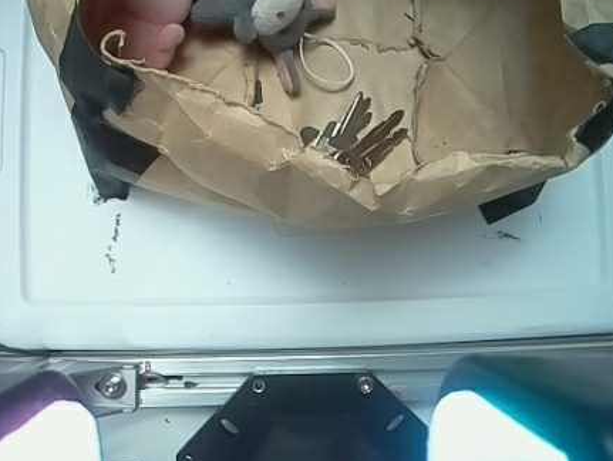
### Distance from camera to the silver keys located at (354, 137): does it exceed 64 centimetres?
no

### Is the surface at (485, 179) in front of the surface at (458, 113), as seen from the camera?
yes

### Can you tell how far the surface at (13, 164) is from the camera (cm)? Round it. Don't use digits.
twenty-seven centimetres

### What depth does the camera see the surface at (327, 185) at (cm)? Round it. Don't use digits.
seventeen centimetres

### which is deeper the surface at (485, 111) or the surface at (219, 174)
the surface at (485, 111)

### Using depth, how far is the silver keys located at (354, 137) from the surface at (13, 164) (cm)? Round it. Don't use digits.
twenty-one centimetres

### From this vantage point, how far off is the surface at (579, 36) (cm)? Round it. Don't use digits.
nineteen centimetres

### Give an estimate of the distance between the surface at (485, 179) and the surface at (327, 185). (in cm) Round it. Don't use digits.
six centimetres

